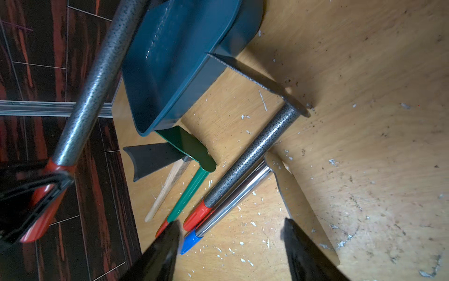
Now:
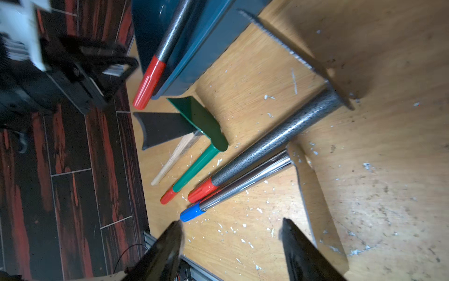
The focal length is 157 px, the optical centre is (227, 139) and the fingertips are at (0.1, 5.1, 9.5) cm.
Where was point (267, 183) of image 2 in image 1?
[256, 195]
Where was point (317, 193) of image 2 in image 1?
[299, 194]
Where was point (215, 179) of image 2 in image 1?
[207, 200]
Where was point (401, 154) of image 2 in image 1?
[354, 146]
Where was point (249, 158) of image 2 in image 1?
[235, 173]
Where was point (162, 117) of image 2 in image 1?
[151, 148]
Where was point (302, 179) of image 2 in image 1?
[284, 184]
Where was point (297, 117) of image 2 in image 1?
[268, 129]
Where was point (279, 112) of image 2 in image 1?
[255, 128]
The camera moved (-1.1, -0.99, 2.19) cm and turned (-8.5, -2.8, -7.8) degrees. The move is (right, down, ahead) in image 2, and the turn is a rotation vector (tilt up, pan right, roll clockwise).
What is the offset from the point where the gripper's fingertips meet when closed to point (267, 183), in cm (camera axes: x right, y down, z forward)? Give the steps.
Match in image 1: (256, 195)
Lens distortion: small
Without the rotation = (256, 195) rotated by (8.5, 2.8, 7.8) degrees = (257, 174)
Disparity in x = 257 - 267 = -10 px
Pixels from centre = 257 - 227 = 30 px
Depth = (focal length * move right - pixels from centre * move ahead) / disparity = (157 * (-1.1) - 30 * 2.19) / (-10) = (-172.7 - 65.7) / (-10) = -238.4 / (-10) = 23.8 cm
Right of the camera ≈ 6.2 cm
Down from the camera ≈ 6.3 cm
Offset = (right, down, depth) - fingertips = (6.2, 6.3, 23.8) - (0.1, 5.1, 9.5) = (6.1, 1.2, 14.3) cm
Would closing now pinch that exact spot? no
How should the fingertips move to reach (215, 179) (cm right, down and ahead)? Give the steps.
Match in image 1: (207, 200)
Lens distortion: small
Without the rotation = (207, 200) rotated by (8.5, 2.8, 7.8) degrees = (209, 172)
Disparity in y = 172 - 179 = -7 px, too small to triangulate
Depth by eye ≈ 28.1 cm
Right of the camera ≈ -2.2 cm
Down from the camera ≈ 6.7 cm
Offset = (right, down, depth) - fingertips = (-2.2, 6.7, 28.1) - (0.1, 5.1, 9.5) = (-2.3, 1.6, 18.6) cm
Would closing now pinch that exact spot? no
